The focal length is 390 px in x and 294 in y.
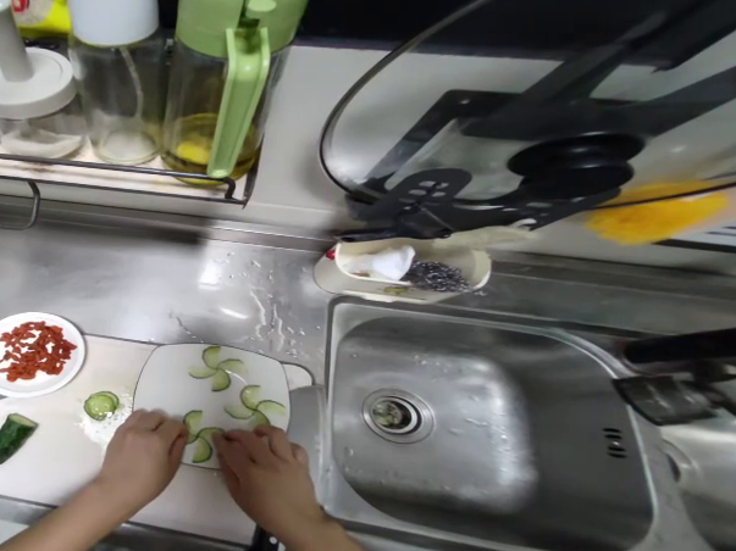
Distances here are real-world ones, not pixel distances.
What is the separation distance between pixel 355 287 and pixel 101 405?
1.304 ft

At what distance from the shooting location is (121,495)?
0.292 meters

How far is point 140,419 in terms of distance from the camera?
0.368 m

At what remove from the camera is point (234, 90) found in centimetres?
19.8

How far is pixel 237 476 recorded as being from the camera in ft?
1.224

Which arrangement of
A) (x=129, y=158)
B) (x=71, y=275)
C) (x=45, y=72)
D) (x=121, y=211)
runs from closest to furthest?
(x=45, y=72) < (x=129, y=158) < (x=71, y=275) < (x=121, y=211)

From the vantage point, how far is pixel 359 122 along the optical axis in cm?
41.8

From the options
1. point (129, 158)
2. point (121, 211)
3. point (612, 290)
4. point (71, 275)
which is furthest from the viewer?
point (612, 290)

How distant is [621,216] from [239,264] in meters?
0.375

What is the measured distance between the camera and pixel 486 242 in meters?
0.545

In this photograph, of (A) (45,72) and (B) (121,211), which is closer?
(A) (45,72)

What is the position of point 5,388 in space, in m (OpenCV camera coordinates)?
(-0.399, 0.189, 0.337)

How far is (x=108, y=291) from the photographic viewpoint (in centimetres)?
47.6

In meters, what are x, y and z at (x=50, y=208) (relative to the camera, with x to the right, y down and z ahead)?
(-0.437, -0.149, 0.472)

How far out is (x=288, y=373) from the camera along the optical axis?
517 mm

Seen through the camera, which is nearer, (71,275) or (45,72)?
(45,72)

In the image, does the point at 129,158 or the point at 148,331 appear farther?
the point at 148,331

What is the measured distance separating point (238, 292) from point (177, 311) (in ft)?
0.315

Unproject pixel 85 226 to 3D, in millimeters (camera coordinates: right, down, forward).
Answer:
(-391, -110, 501)

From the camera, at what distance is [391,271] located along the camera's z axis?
578mm

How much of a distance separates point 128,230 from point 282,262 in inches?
9.67

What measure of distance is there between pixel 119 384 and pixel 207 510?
0.205m

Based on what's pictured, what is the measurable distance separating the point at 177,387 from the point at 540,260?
526 millimetres
